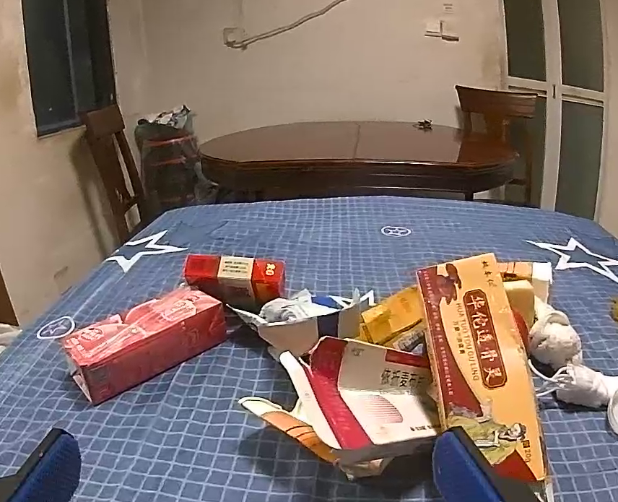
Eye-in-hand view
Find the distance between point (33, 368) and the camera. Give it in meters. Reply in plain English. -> Relative to the camera, point (33, 368) sits at a depth of 0.32 m.
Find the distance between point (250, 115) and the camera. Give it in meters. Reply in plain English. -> Relative to the camera, point (250, 115) sits at a depth of 2.16 m.
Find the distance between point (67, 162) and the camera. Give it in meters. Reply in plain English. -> Relative to the camera, point (67, 162) sits at a depth of 1.54 m.
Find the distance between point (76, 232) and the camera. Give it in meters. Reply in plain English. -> Relative to the camera, point (76, 232) sits at a depth of 1.59 m.
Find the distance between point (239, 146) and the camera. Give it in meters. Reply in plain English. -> Relative to the camera, point (239, 146) sits at a depth of 1.40 m.
